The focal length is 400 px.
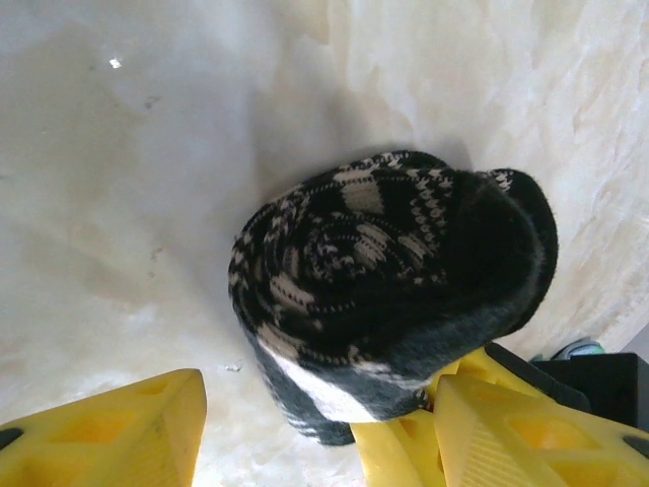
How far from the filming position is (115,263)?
0.309 feet

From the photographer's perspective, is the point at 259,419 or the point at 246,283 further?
the point at 259,419

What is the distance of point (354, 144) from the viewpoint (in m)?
0.11

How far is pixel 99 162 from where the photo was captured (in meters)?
0.08

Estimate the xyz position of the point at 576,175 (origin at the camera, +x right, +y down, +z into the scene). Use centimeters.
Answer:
(13.4, -3.7, 20.5)

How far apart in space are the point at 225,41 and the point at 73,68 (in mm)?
29

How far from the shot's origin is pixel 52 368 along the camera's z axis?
0.10 m

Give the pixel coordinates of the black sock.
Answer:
(385, 275)

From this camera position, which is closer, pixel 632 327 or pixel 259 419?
pixel 259 419

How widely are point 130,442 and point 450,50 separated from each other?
123 millimetres

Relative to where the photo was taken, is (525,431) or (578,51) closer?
(525,431)

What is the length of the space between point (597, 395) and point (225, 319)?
129mm

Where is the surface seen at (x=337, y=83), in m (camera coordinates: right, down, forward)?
(0.005, -0.041, 0.101)

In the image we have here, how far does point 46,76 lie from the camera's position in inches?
2.71

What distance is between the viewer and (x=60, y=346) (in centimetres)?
9.8

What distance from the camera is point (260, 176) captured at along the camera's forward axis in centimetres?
10.3

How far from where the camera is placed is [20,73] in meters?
0.07

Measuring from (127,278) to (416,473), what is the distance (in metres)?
0.09
